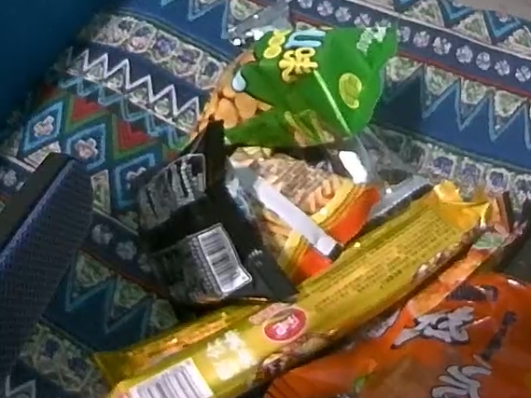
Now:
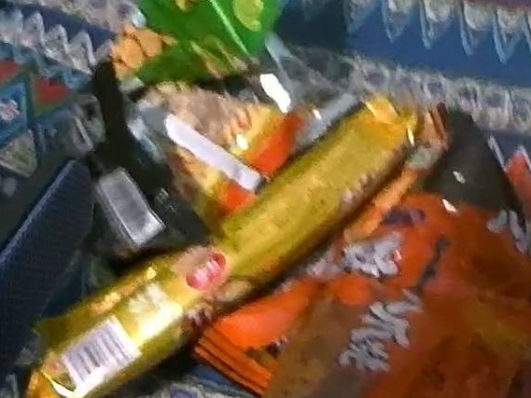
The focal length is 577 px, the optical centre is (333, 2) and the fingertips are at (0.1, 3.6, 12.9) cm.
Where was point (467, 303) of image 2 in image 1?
[527, 372]
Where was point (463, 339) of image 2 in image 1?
out of view
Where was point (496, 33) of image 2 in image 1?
out of view
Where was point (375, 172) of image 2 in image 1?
[449, 251]
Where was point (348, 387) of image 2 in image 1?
out of view
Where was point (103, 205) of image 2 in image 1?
[195, 254]
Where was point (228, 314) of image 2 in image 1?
[299, 366]
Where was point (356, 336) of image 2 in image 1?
[436, 392]
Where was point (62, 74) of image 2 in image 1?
[145, 121]
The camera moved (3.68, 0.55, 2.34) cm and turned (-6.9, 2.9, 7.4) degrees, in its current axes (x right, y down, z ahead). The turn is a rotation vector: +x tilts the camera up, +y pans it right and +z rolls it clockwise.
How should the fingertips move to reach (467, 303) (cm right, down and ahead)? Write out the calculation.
In image 1: (527, 372)
Lens distortion: too large to triangulate
Depth ≈ 18.0 cm
Right of the camera ≈ 4.7 cm
Down from the camera ≈ 10.7 cm
Offset = (right, down, depth) - fingertips = (4.7, 10.7, 18.0) - (0.1, 3.6, 12.9) = (4.6, 7.1, 5.1) cm
Between the fingers? no
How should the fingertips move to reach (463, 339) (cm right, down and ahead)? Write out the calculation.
In image 1: out of view, so can't triangulate
Depth ≈ 16.6 cm
Right of the camera ≈ 4.4 cm
Down from the camera ≈ 11.3 cm
Offset = (right, down, depth) - fingertips = (4.4, 11.3, 16.6) - (0.1, 3.6, 12.9) = (4.3, 7.7, 3.7) cm
Between the fingers? no
